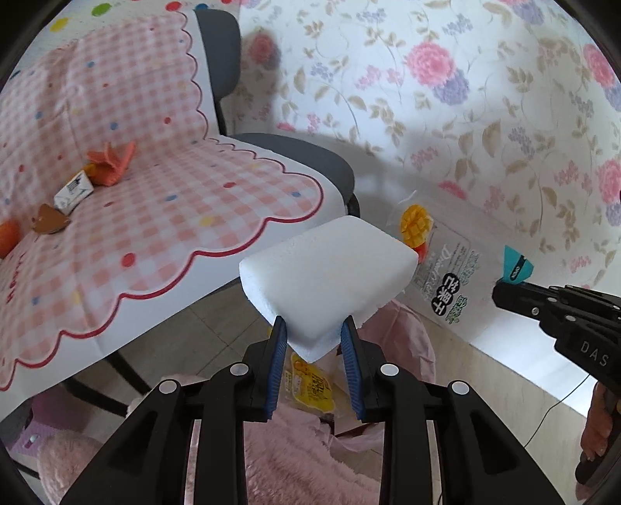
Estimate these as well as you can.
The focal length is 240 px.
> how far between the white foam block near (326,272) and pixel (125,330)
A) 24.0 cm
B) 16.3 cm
B
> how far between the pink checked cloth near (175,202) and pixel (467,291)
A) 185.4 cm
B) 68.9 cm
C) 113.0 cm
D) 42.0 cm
B
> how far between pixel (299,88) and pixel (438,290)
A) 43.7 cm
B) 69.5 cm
B
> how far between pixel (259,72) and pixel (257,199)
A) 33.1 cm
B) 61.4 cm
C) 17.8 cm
B
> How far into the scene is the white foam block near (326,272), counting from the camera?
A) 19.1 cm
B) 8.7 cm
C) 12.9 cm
C
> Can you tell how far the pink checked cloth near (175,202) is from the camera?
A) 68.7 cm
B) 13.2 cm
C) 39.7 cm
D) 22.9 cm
D
